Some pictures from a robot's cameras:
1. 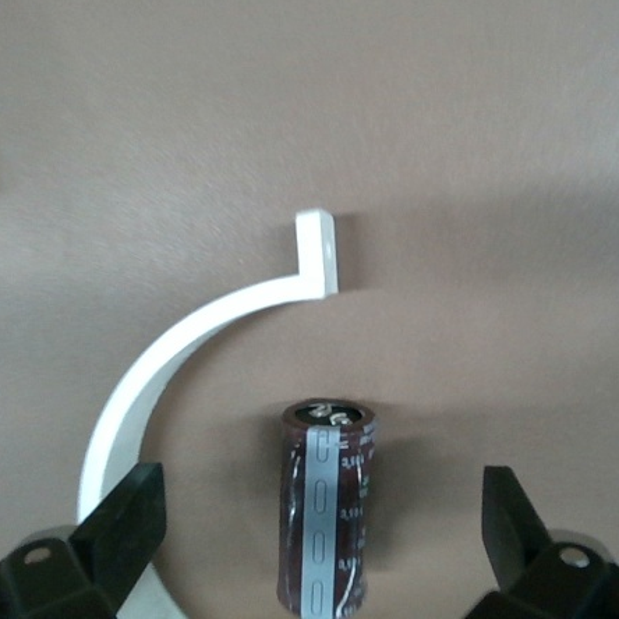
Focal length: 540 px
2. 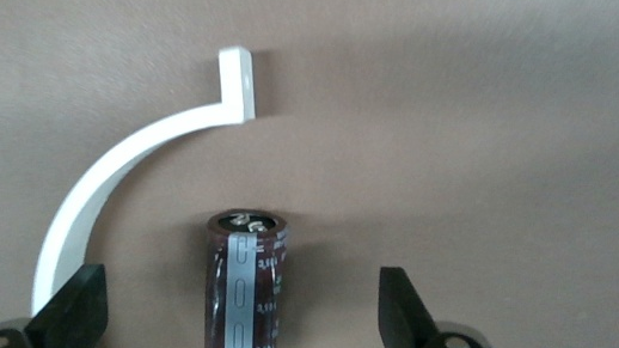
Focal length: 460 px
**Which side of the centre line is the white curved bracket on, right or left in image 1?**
left

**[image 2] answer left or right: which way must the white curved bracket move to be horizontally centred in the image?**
right

